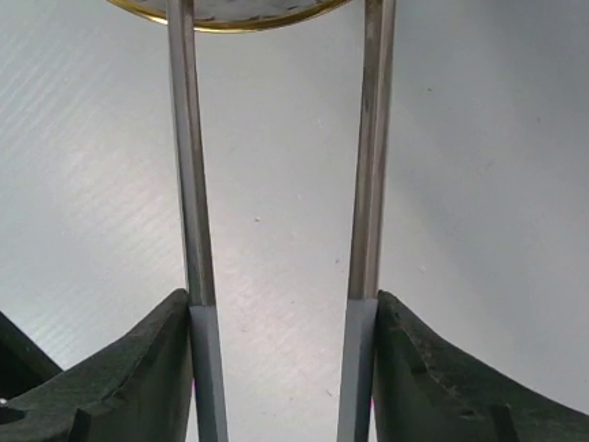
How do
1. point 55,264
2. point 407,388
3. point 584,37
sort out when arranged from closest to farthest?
1. point 407,388
2. point 584,37
3. point 55,264

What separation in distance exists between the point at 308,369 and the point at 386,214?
0.261 ft

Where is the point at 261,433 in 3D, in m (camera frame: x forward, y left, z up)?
(0.274, 0.015, -0.100)

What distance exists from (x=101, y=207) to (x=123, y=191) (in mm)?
13

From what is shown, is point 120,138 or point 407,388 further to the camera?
point 120,138

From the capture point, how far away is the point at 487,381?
0.290 feet

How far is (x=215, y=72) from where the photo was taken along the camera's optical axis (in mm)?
229

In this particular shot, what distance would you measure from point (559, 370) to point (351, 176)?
124 millimetres

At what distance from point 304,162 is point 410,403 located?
148 mm

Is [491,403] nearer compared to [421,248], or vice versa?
[491,403]

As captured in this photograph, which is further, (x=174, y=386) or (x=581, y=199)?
(x=581, y=199)

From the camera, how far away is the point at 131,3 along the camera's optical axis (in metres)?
0.192

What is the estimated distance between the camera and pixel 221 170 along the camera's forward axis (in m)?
0.240

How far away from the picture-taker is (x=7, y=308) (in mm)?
268

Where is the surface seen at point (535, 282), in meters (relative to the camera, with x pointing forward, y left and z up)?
(0.240, -0.099, -0.025)

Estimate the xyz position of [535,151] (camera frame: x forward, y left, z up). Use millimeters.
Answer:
(226, -92, 27)

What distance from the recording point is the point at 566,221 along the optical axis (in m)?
0.232

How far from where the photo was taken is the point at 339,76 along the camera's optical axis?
225 millimetres

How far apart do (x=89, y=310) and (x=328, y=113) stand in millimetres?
139

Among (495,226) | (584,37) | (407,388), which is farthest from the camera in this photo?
(495,226)

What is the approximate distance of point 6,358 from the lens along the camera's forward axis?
0.920 ft

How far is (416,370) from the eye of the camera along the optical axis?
0.095 metres
